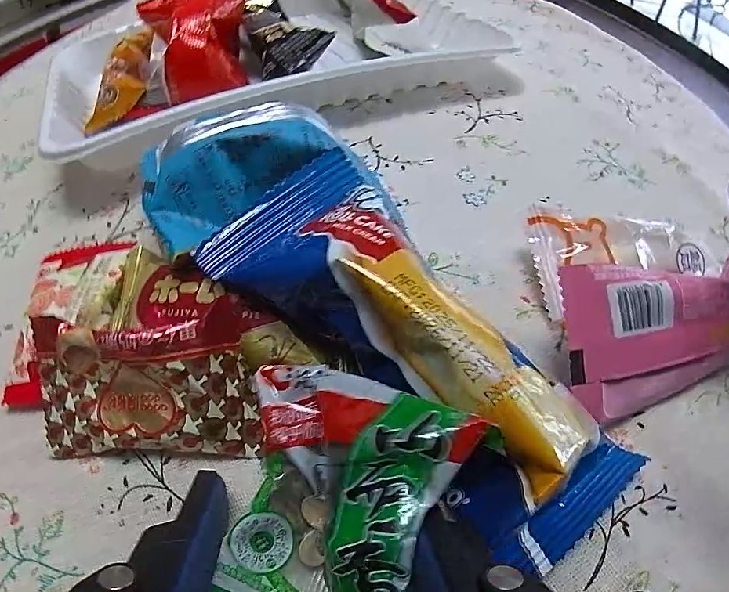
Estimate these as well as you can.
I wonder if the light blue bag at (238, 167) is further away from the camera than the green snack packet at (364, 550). yes
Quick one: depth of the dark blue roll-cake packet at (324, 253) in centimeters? 12.6 centimetres
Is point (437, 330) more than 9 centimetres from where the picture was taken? yes
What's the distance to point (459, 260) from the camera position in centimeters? 19.0 centimetres
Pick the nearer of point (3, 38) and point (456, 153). point (456, 153)
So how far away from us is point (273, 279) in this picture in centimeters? 13.2 centimetres
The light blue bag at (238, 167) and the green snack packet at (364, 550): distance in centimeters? 12.9 centimetres
